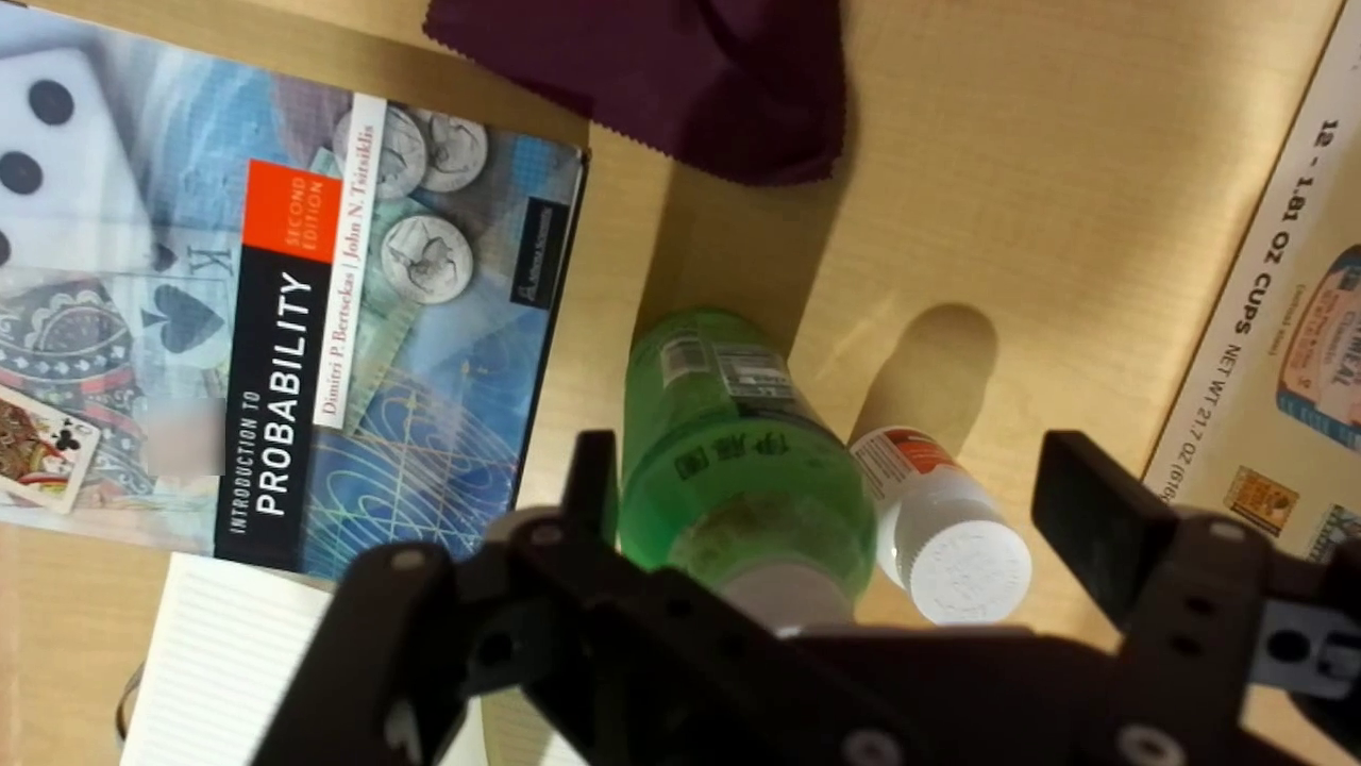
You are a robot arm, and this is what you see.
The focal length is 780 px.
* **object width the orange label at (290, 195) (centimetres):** 3.2
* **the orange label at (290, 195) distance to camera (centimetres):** 27.8
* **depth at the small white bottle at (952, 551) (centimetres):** 26.9
